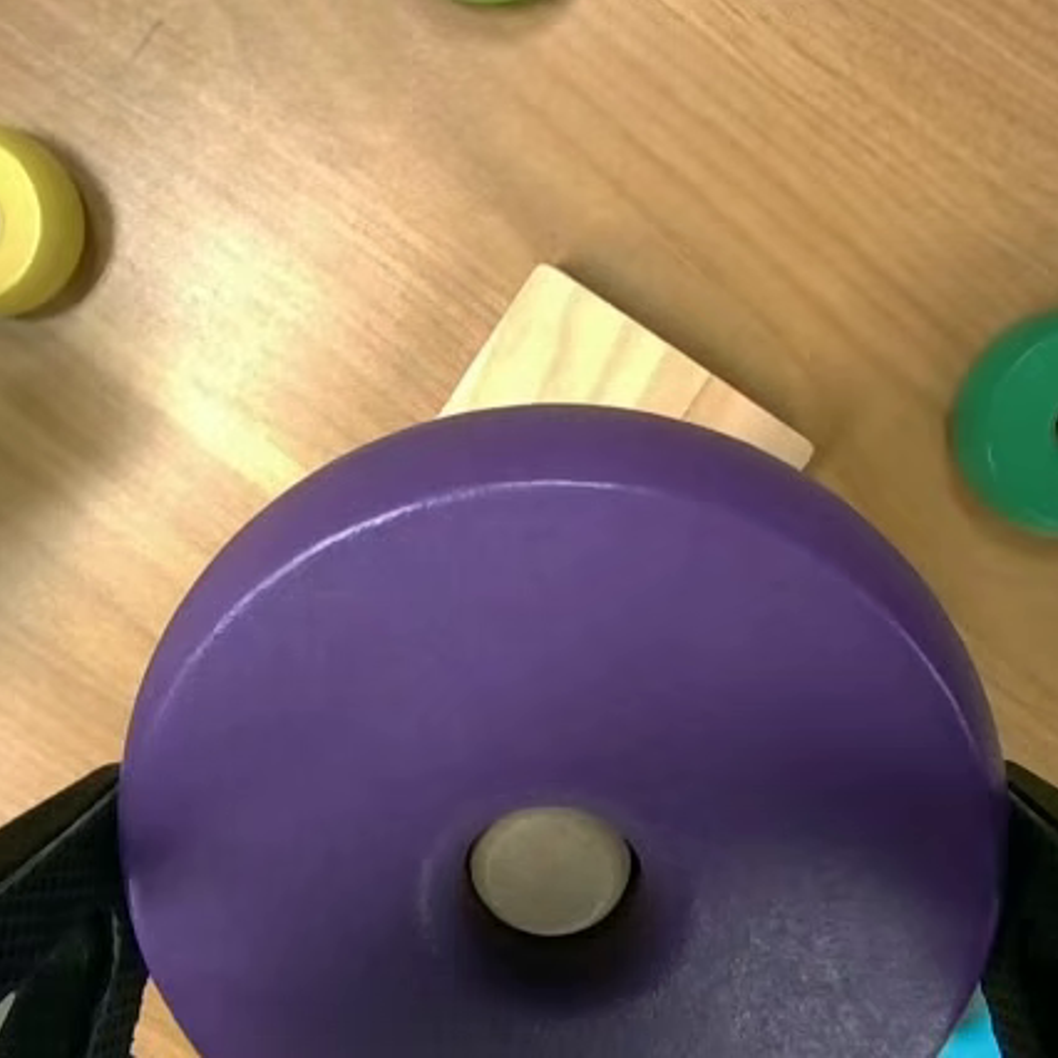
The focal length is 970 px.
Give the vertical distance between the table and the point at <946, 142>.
0.0 cm
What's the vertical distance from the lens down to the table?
26.1 cm
